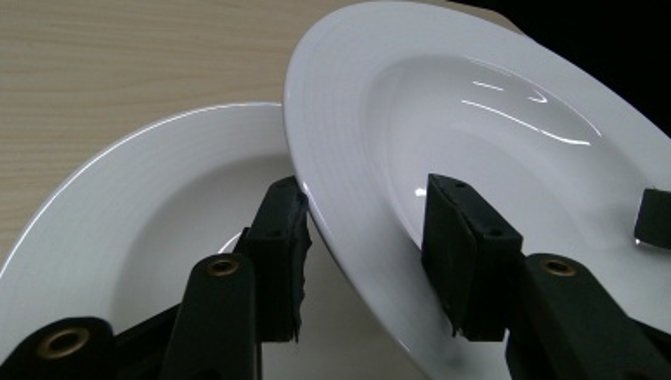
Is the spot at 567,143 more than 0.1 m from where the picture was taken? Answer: yes
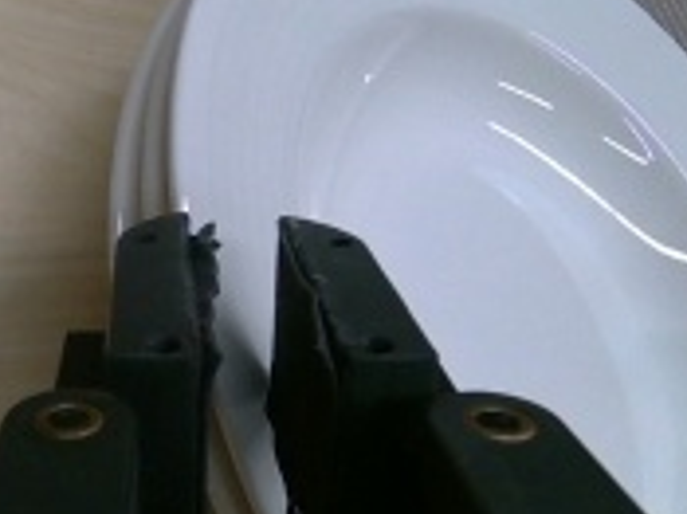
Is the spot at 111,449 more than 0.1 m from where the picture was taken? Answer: no
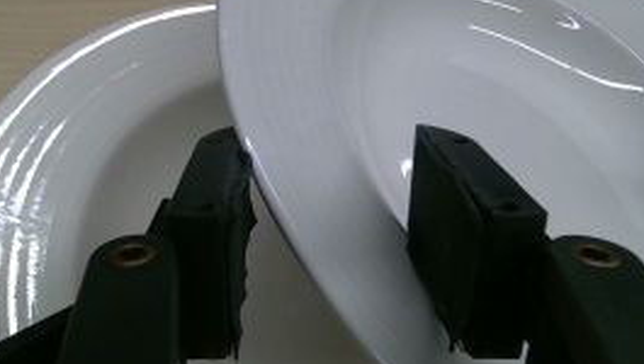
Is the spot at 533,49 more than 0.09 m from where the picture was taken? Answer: yes
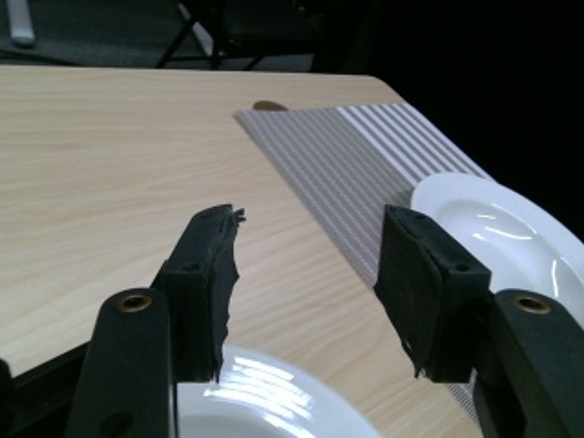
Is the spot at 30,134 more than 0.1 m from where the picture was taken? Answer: yes
